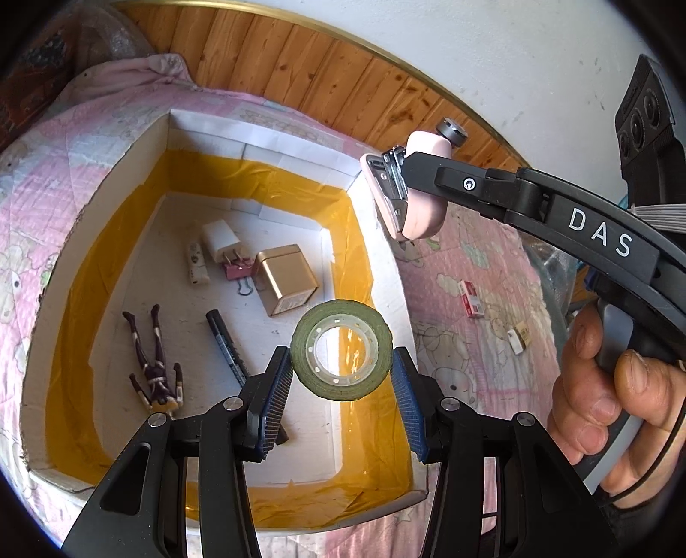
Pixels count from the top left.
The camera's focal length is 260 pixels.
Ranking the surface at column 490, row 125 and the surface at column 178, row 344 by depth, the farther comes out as the surface at column 490, row 125.
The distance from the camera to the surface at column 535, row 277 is six hundred eighty-nine millimetres.
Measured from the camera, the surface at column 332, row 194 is two hundred ninety-four millimetres away.
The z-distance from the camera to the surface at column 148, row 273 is two hundred fifteen millimetres.
